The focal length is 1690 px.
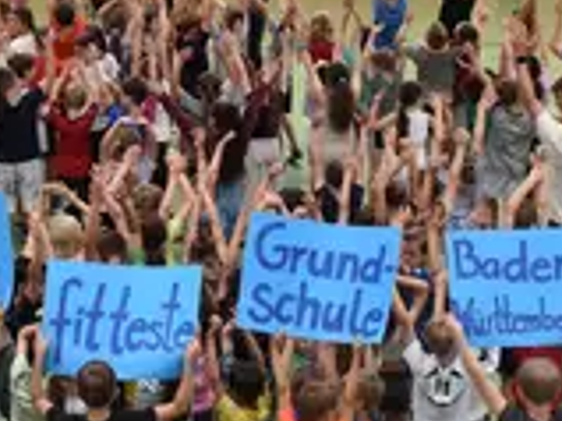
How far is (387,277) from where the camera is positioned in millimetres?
7973

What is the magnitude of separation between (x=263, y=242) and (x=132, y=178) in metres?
3.14

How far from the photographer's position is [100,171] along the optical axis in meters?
10.3

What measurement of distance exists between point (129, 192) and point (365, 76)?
4.63m

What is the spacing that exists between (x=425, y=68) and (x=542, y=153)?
7.36ft

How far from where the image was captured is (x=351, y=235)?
8.02 meters

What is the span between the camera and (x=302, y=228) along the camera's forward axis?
8.09 m

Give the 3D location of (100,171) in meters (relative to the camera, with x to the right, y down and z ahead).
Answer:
(-1.11, -0.24, 10.32)

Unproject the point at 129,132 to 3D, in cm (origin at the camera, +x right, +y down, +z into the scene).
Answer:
(-105, -53, 1157)

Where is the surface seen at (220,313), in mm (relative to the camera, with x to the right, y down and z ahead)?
(-318, 536, 8863)

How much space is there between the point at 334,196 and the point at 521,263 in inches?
104

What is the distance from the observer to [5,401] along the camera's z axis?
8891 mm

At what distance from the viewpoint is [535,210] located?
10.7 meters

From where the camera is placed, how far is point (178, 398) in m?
7.83

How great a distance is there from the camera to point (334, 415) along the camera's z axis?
7649 mm

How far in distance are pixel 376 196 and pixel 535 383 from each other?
2.44m

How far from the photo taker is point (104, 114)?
12.5m
